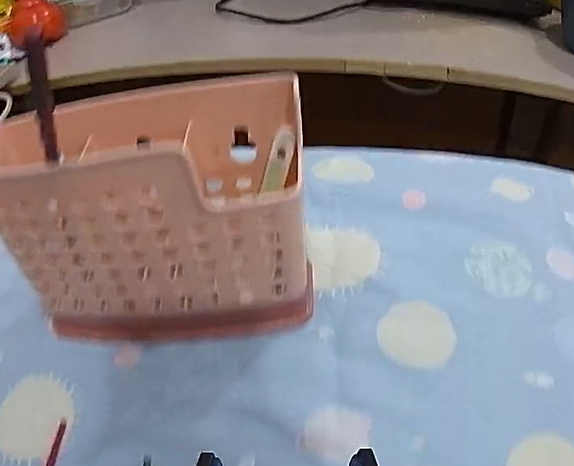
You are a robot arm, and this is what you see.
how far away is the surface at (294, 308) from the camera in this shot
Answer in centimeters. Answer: Maybe 32.3 centimeters.
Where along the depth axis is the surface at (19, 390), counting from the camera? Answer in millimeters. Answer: Around 307 millimeters.
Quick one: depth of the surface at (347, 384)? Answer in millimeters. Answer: About 291 millimeters from the camera.
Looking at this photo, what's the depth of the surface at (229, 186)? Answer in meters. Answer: It's about 0.319 meters away.
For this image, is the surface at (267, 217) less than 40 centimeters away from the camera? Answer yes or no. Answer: yes
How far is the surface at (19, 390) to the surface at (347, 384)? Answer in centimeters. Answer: Approximately 22.3 centimeters.
